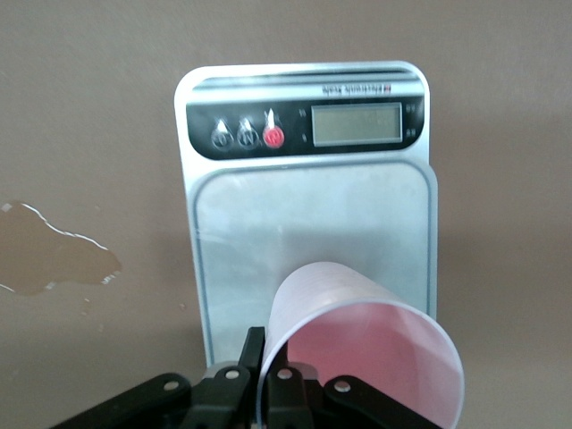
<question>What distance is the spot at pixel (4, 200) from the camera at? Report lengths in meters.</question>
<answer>The depth is 0.210 meters.</answer>
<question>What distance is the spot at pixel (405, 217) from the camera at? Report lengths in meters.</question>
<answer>The depth is 0.201 meters.</answer>
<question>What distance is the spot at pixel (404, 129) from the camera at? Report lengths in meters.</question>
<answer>The depth is 0.208 meters.</answer>
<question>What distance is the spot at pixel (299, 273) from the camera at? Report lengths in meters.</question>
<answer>The depth is 0.189 meters.</answer>
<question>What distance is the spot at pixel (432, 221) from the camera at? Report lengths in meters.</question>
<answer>The depth is 0.204 meters.</answer>
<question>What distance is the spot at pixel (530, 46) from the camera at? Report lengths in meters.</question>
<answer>The depth is 0.225 meters.</answer>
